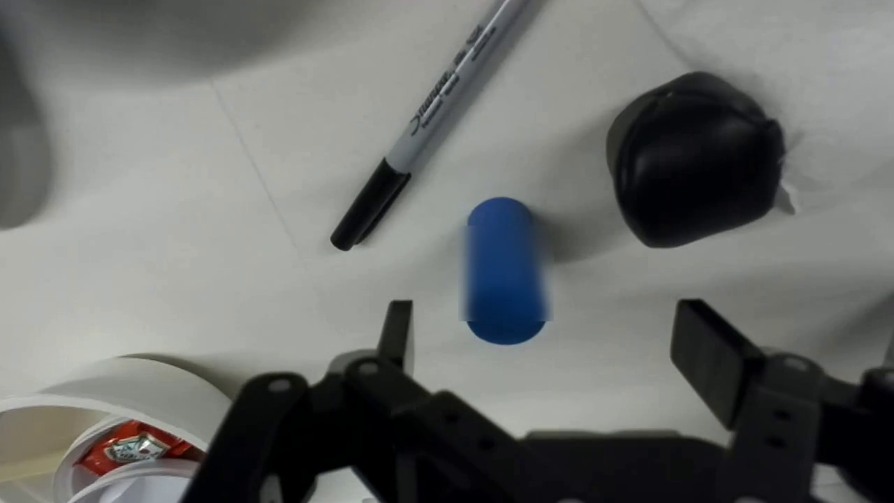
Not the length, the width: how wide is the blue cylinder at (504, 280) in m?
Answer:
0.026 m.
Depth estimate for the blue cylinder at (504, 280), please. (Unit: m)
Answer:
0.172 m.
